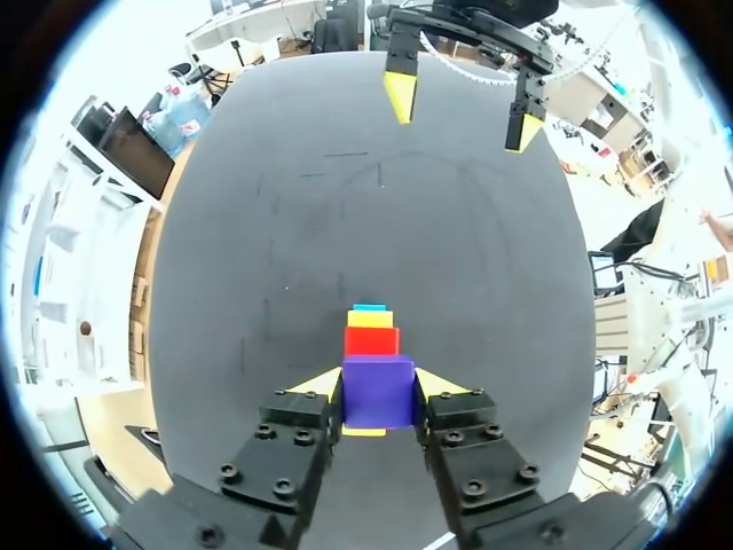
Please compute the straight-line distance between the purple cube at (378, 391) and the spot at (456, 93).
498 millimeters.
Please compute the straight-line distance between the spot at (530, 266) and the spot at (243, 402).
397 millimeters.
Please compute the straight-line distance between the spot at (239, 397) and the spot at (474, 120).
536 millimeters.
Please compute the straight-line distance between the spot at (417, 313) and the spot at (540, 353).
176 millimeters.
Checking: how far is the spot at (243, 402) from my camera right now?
224 millimeters.
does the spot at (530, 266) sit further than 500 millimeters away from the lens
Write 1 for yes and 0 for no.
0
